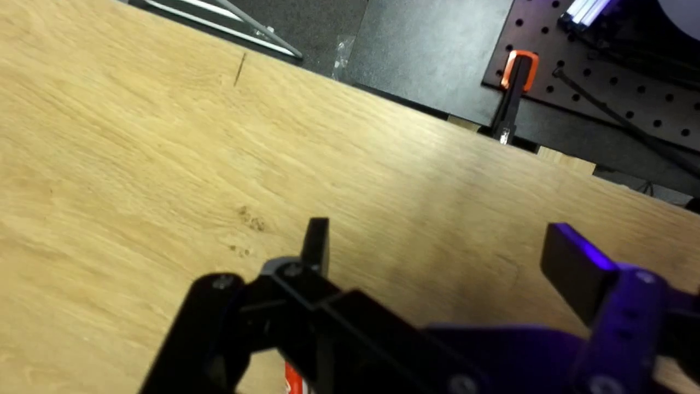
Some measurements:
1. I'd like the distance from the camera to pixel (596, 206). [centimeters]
Approximately 26.1 centimeters.
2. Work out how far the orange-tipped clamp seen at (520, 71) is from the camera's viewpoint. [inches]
Roughly 15.5 inches.
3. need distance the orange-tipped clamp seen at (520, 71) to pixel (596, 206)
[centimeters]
~18.6 centimeters
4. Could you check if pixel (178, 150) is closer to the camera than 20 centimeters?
nope
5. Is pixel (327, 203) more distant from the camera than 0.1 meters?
yep
